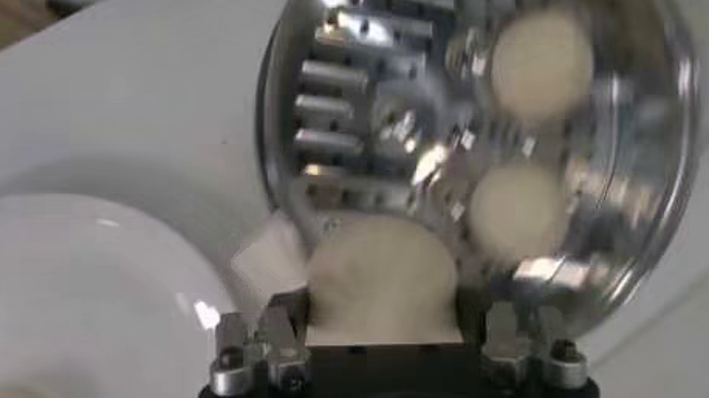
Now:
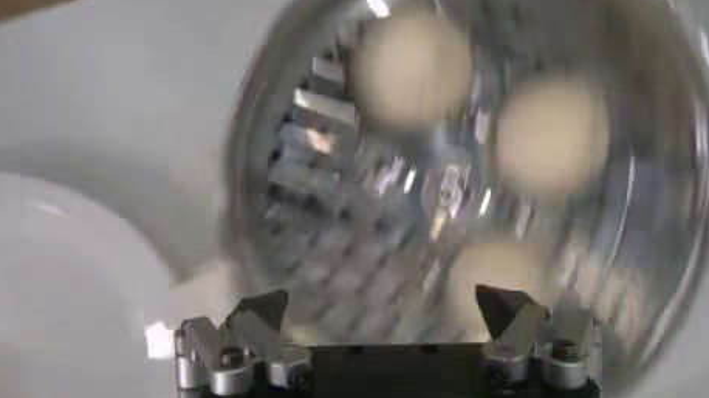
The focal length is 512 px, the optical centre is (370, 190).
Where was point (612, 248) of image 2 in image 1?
[610, 160]
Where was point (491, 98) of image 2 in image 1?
[483, 43]
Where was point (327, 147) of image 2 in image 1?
[343, 111]
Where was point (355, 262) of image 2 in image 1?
[386, 208]
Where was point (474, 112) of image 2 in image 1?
[470, 58]
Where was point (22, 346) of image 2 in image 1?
[79, 356]
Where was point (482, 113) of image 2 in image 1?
[477, 58]
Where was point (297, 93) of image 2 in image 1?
[306, 65]
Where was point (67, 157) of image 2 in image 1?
[87, 171]
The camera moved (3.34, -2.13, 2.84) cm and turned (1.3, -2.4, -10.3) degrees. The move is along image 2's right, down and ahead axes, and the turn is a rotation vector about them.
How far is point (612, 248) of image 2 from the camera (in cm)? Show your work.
Match in image 1: (610, 160)
Lens distortion: small
With the camera's turn undone = (610, 160) rotated by (-1.3, 2.4, 10.3) degrees = (637, 217)
Disparity in y = 217 − 248 = -31 px
Pixels from centre = 217 − 190 = 27 px
Depth = (focal length × move down − pixels from centre × move ahead) / disparity = (512 × (-2.13) − 27 × 2.84) / (-31) = (-1090.56 − 76.68) / (-31) = -1167.24 / (-31) = 37.7 cm
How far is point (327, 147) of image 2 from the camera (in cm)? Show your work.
Match in image 1: (343, 111)
Lens distortion: small
With the camera's turn undone = (343, 111) rotated by (-1.3, 2.4, 10.3) degrees = (378, 121)
Disparity in x = 378 − 327 = 51 px
Pixels from centre = 378 − 370 = 8 px
Depth = (focal length × move right − pixels from centre × move ahead) / disparity = (512 × 3.34 − 8 × 2.84) / 51 = (1710.08 − 22.72) / 51 = 1687.36 / 51 = 33.1 cm
